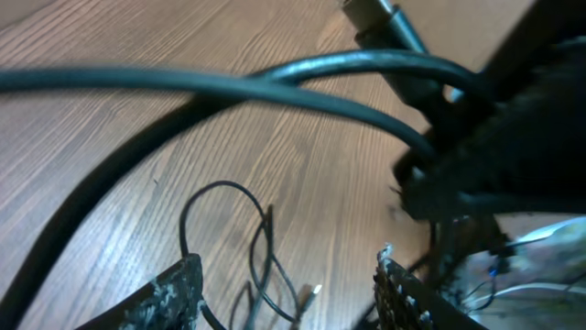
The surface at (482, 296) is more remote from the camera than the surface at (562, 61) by 444 mm.
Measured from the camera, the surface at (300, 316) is 400 mm away.
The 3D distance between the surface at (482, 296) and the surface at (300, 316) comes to 335 mm.
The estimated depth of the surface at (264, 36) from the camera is 615 mm.
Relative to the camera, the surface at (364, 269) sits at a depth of 478 mm.
